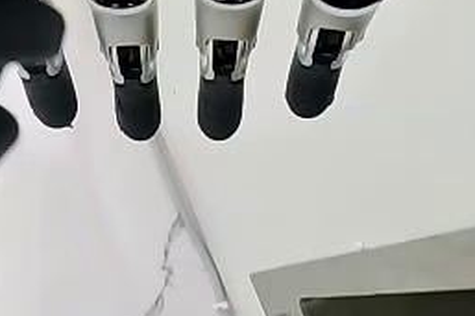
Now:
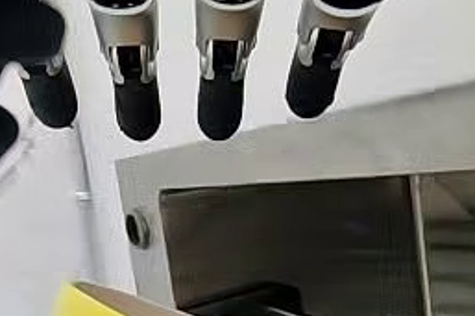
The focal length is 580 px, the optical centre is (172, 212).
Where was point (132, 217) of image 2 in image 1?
out of view
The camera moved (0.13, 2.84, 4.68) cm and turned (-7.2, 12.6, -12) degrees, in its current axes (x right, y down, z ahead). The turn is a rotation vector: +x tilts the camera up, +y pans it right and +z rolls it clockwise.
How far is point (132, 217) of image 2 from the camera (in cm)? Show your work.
Match in image 1: out of view, so can't triangulate
Depth ≈ 37.8 cm
